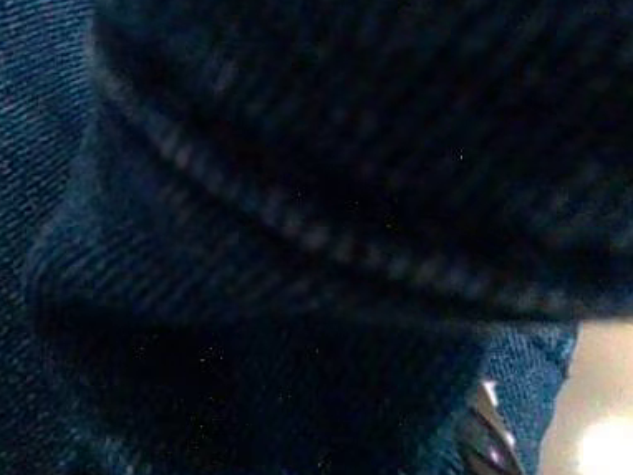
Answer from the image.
In camera coordinates, point x=4, y=298 has a depth of 63 mm.
The z-distance from the camera to point x=32, y=161 is 64 mm.
The image puts point x=25, y=83 at a depth of 63 mm.
Point x=17, y=153 appears at a camera distance of 63 mm.
Judging by eye, point x=27, y=359 is 64 mm from the camera.
In this image, the depth of point x=353, y=290 is roughly 55 mm.
